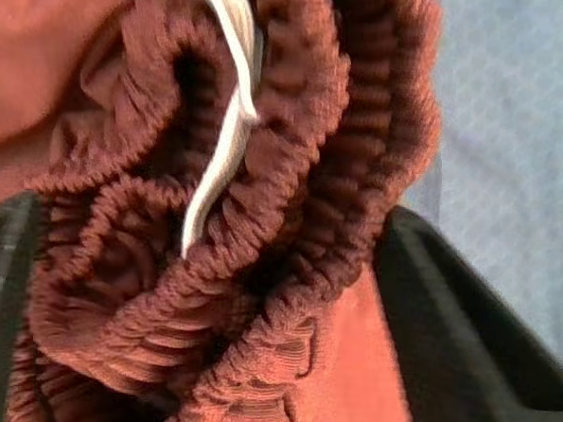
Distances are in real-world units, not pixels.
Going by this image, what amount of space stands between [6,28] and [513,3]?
0.210 meters

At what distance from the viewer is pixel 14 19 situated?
0.163m

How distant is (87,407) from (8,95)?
0.289 feet

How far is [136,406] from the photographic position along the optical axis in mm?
151

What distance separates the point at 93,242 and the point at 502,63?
8.18 inches

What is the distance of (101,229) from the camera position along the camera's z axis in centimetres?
13.5

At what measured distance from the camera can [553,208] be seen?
12.26 inches

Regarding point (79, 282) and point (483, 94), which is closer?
point (79, 282)

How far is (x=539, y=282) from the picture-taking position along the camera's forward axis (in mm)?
314

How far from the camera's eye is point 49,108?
165mm

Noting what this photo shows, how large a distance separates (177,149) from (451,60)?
0.541 feet

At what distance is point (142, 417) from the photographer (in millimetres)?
152

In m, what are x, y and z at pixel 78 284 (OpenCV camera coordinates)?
(-0.048, 0.017, 0.138)

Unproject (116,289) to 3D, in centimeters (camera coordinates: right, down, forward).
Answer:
(-3.8, 1.8, 13.7)

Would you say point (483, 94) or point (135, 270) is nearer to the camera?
point (135, 270)

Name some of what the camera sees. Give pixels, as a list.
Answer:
- bunched waistband (212, 264)

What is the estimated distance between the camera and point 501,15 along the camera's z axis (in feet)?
0.908
